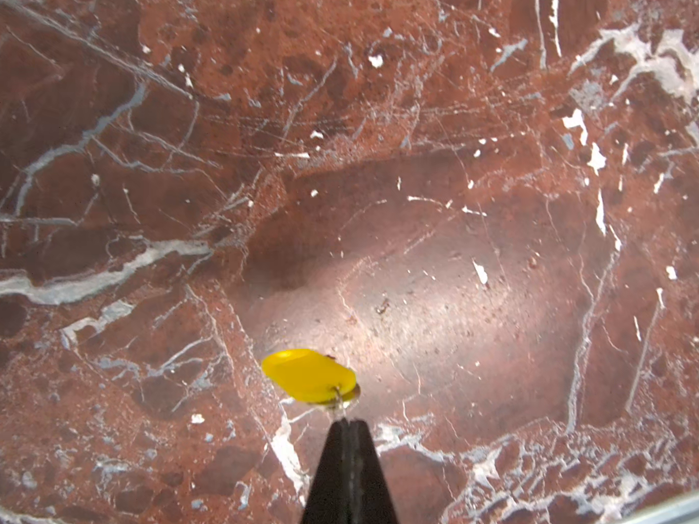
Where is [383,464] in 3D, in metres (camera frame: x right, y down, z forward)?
(0.020, 0.108, 0.200)

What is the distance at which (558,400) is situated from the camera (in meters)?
0.21

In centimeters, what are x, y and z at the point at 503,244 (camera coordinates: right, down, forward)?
(8.3, -0.9, 18.4)

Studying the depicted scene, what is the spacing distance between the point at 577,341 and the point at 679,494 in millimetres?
138

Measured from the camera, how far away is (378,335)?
185 millimetres

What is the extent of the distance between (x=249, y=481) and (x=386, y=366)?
9.6 cm

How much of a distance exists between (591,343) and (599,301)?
0.02m

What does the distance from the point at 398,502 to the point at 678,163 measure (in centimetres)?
24.1

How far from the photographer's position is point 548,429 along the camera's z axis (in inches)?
8.28

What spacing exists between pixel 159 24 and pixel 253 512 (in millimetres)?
235

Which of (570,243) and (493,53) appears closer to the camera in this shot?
(493,53)

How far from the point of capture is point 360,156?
165mm

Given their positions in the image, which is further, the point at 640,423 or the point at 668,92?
the point at 640,423

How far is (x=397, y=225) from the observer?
174mm

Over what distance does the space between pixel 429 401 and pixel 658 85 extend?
0.658 ft

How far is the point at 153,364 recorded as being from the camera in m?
0.17

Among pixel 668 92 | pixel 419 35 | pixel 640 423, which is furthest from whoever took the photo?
pixel 640 423

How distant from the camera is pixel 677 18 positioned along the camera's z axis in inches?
6.76

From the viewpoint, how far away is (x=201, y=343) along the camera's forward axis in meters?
0.17

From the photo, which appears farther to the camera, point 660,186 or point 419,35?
point 660,186

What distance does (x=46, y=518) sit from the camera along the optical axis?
182 millimetres

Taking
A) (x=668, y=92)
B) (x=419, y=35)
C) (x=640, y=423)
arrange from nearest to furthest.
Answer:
(x=419, y=35)
(x=668, y=92)
(x=640, y=423)

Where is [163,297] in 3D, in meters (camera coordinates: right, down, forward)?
(-0.091, 0.016, 0.167)
